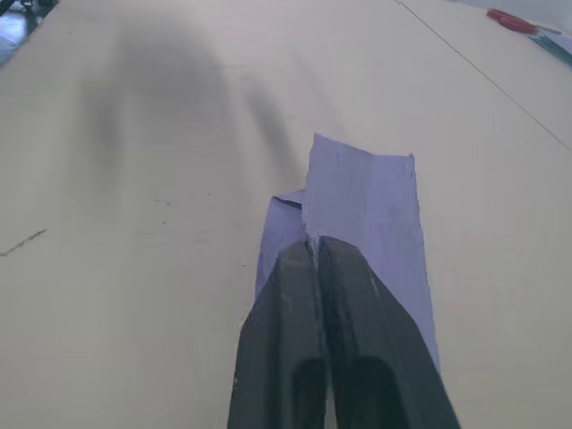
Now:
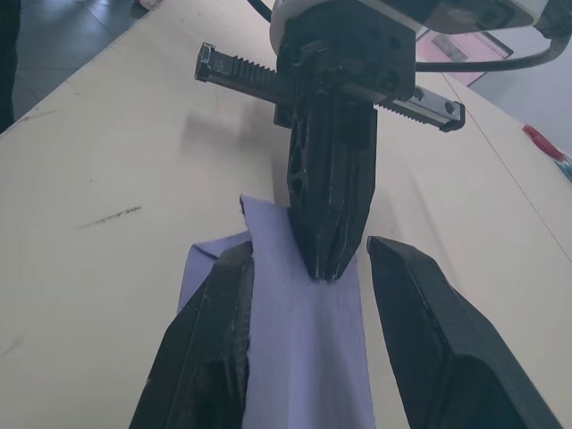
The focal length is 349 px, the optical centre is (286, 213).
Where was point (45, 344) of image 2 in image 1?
out of view
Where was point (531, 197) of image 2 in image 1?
[501, 82]
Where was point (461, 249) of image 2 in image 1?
[420, 158]
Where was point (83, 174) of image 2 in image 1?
out of view
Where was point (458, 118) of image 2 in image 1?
moved
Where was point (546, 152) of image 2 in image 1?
[517, 30]
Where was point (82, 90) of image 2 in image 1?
out of view
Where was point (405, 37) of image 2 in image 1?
out of view
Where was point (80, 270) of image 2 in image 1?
out of view
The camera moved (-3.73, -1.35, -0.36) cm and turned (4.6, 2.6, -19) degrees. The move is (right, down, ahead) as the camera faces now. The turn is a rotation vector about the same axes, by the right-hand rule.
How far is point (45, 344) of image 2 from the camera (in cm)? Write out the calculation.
Match in image 1: out of view, so can't triangulate
Depth ~ 8.3 cm
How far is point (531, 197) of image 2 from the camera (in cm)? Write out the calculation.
Match in image 1: (501, 82)
Lens distortion: small
Without the rotation = (501, 82) rotated by (-4.6, -2.6, 19) degrees = (501, 186)
Parallax in x = 501 - 531 = -30 px
Pixels from centre = 501 - 286 = 215 px
Depth = (focal length * move right - pixels from centre * move ahead) / parallax = (349 * (-3.73) - 215 * (-0.36)) / (-30) = (-1301.77 - (-77.4)) / (-30) = -1224.37 / (-30) = 40.8 cm
